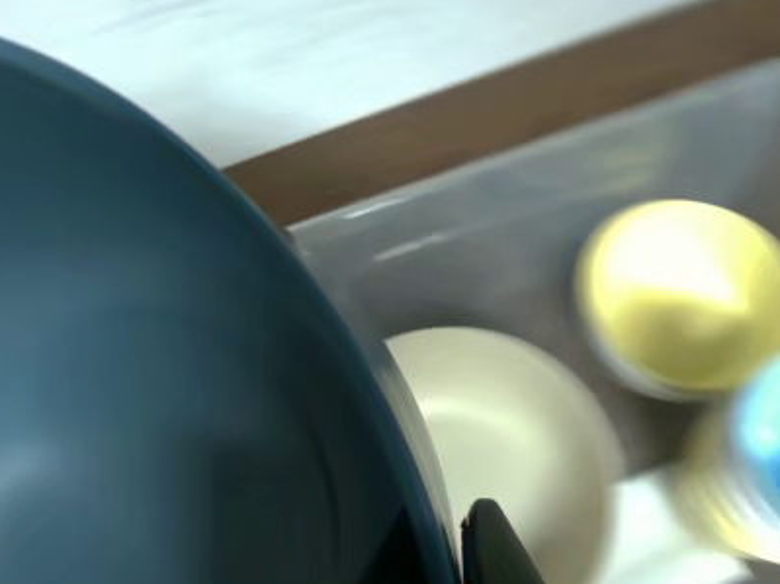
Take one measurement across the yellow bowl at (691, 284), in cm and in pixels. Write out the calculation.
True size ≈ 12.4 cm
Edge pixels: (598, 351), (771, 237)
Size in the image = √((771 - 598)² + (351 - 237)²) = 207 px
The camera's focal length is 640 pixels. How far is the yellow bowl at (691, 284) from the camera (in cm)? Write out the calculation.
Depth = focal length · true size / size in the image = 640 · 12.4 / 207 = 38.3 cm
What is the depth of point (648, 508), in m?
0.375
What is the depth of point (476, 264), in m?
0.378
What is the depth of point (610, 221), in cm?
39.0
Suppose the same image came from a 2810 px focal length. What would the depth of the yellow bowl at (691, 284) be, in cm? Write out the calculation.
Depth = focal length · true size / size in the image = 2810 · 12.4 / 207 = 168.3 cm
